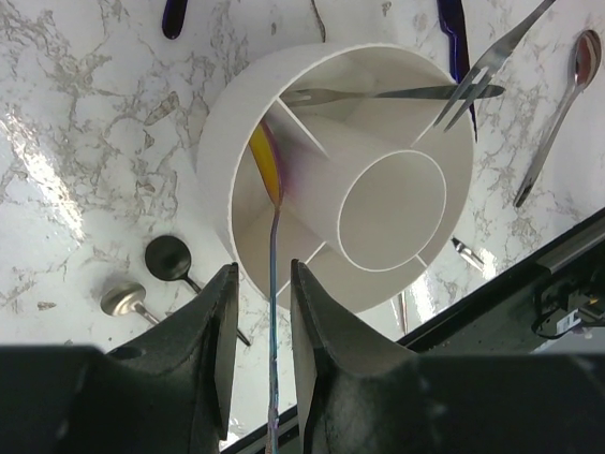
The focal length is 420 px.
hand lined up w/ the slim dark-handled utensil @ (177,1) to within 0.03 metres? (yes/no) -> No
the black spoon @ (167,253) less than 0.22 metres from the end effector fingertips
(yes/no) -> Yes
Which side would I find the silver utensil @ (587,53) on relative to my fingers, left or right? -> Right
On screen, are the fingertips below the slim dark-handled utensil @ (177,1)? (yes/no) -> Yes
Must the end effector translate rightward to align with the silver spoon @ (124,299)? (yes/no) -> No
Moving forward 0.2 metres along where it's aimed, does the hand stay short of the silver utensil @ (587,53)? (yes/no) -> Yes
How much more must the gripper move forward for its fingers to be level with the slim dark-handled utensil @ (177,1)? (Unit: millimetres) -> ~164 millimetres
